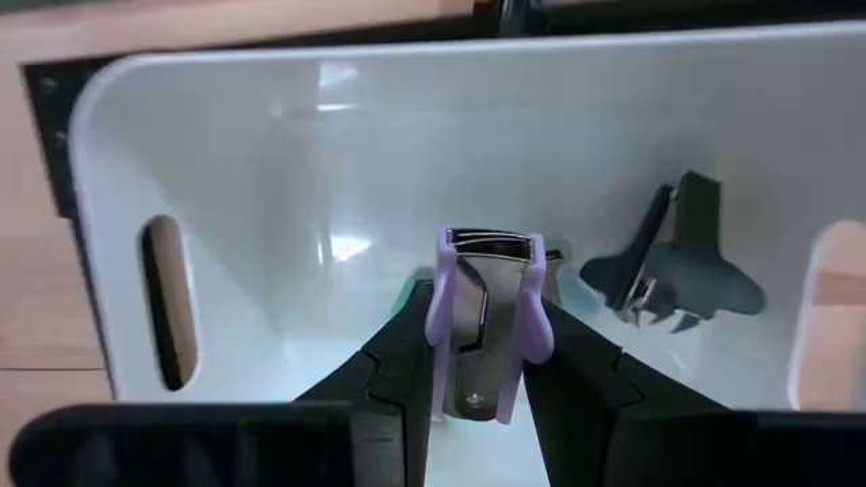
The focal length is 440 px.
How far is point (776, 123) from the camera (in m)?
0.135
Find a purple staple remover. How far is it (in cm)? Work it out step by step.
Position in the image: (489, 332)
Endpoints: (481, 419), (498, 232)
Size in pixels = √((498 - 481)² + (419 - 232)²) = 188 px
True size ≈ 4.2 cm
Depth = focal length × true size / size in pixels = 440 × 4.2 / 188 = 9.8 cm
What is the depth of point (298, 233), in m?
0.195
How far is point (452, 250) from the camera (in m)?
0.091
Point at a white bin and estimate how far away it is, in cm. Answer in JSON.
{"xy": [311, 153], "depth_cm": 18.7}
